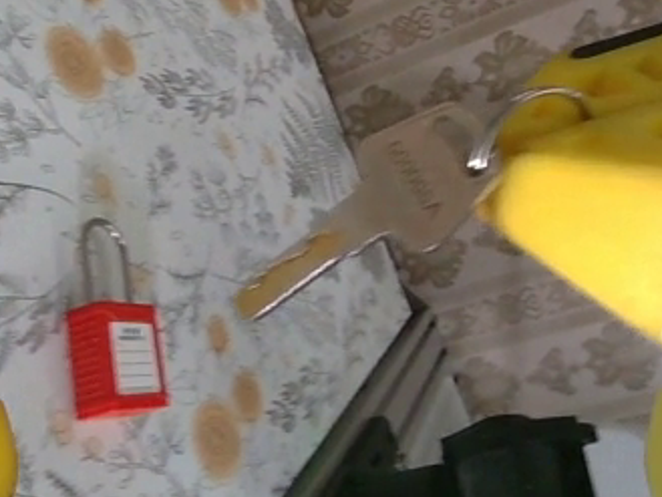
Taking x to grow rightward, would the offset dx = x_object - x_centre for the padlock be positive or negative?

negative

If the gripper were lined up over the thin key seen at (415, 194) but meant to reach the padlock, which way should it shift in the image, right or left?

left

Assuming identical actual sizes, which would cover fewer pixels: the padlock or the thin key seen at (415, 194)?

the padlock

